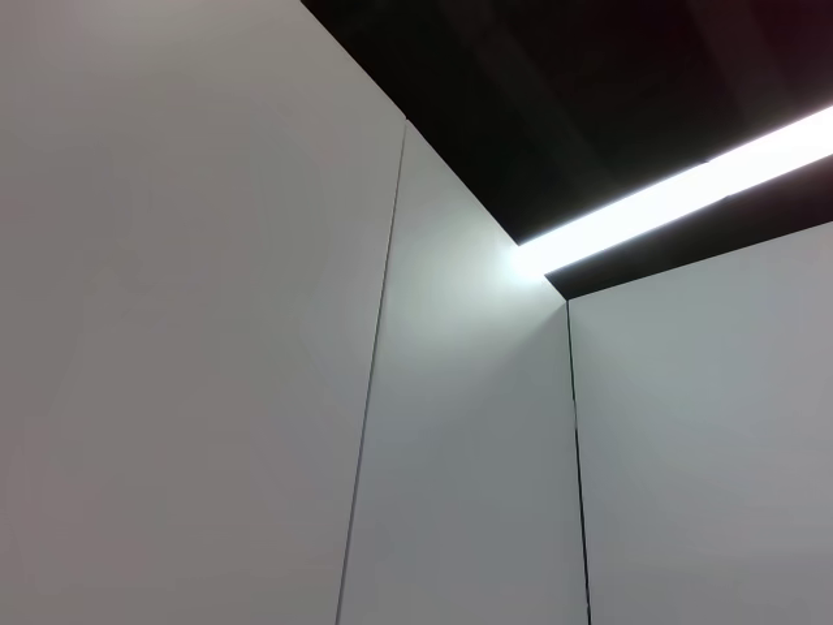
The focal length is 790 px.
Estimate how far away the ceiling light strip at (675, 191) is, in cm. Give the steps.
Physical size ≈ 14.8 cm
Edge pixels: (669, 177), (686, 215)
Size in pixels = √((686 - 669)² + (215 - 177)²) = 42 px
Depth = focal length × physical size / size in pixels = 790 × 14.8 / 42 = 278.4 cm
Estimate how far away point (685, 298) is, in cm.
108.3
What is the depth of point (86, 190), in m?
0.488
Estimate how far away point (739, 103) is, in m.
2.704
